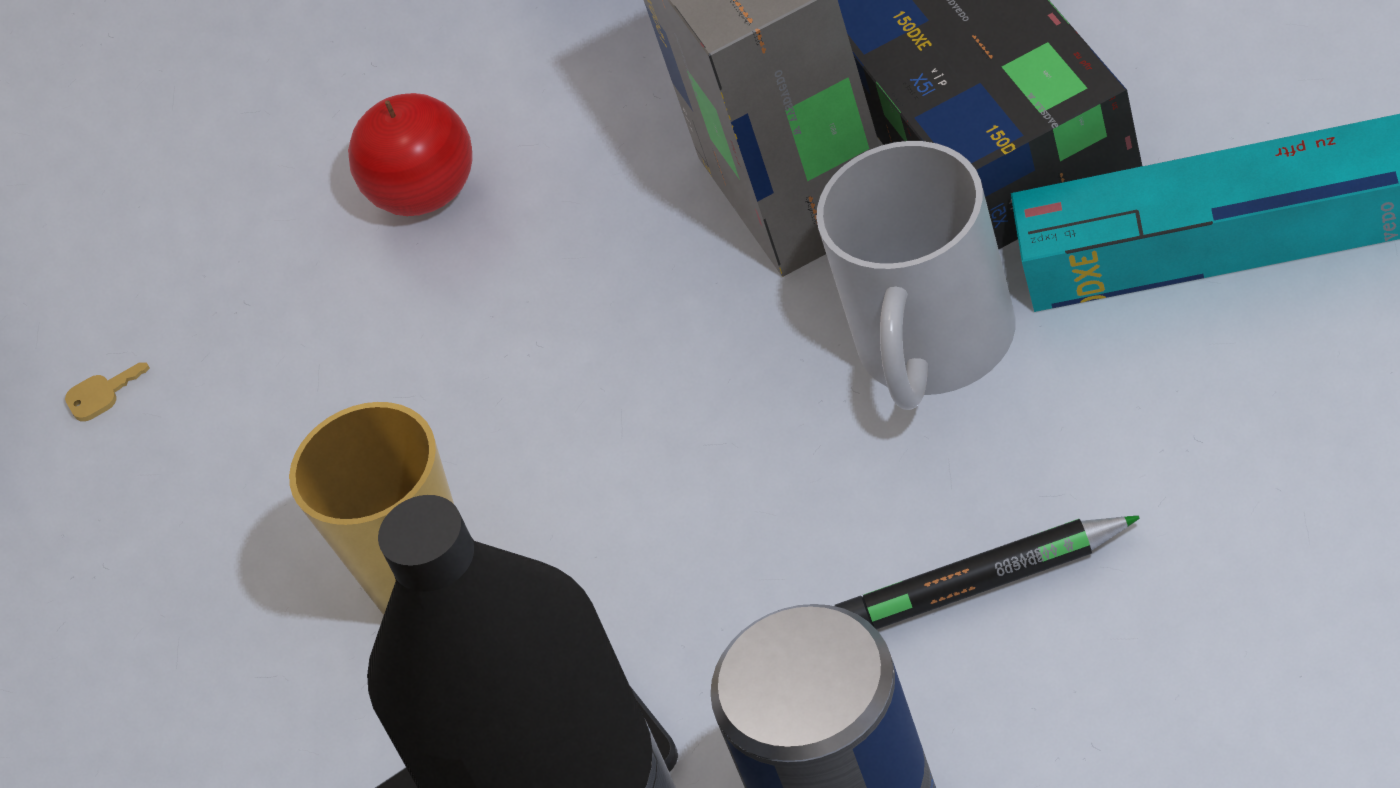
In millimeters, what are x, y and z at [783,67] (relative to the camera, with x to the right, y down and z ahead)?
(38, -147, 1535)

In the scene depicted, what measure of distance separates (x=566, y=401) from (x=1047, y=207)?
24.5cm

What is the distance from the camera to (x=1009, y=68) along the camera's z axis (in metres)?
1.596

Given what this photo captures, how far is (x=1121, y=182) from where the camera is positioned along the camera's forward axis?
156.4 cm

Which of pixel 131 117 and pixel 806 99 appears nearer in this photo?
pixel 806 99

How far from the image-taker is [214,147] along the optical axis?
177.7 cm

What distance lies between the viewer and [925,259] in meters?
1.492

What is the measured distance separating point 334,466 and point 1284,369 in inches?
16.83

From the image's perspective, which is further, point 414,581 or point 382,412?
point 382,412

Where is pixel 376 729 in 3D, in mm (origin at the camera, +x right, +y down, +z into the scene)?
(-144, 150, 1518)

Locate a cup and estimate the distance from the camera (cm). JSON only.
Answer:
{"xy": [365, 482], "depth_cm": 153.9}

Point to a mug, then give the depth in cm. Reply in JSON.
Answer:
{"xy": [931, 297], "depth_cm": 151.0}

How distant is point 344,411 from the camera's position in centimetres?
151.2

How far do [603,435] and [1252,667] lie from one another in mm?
335

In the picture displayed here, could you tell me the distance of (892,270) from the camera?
1.495 metres

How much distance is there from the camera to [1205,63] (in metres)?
1.650

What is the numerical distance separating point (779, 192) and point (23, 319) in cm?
41.1

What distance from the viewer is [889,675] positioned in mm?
1341
